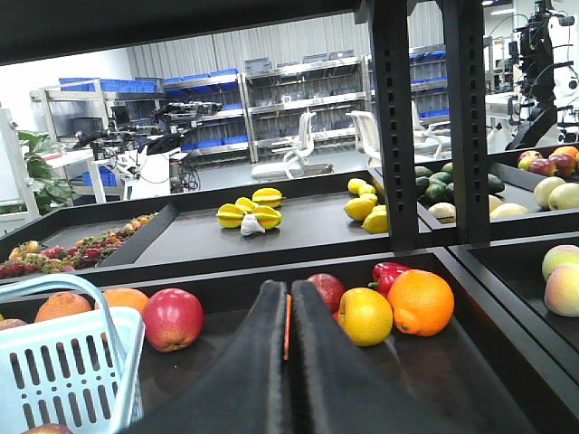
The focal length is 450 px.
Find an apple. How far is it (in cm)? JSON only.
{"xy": [174, 316], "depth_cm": 68.9}
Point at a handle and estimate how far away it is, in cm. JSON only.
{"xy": [49, 282], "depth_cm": 36.9}
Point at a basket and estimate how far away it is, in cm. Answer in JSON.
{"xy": [65, 375], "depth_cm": 54.3}
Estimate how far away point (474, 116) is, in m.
0.771
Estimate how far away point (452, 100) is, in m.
0.784
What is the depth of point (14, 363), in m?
0.519
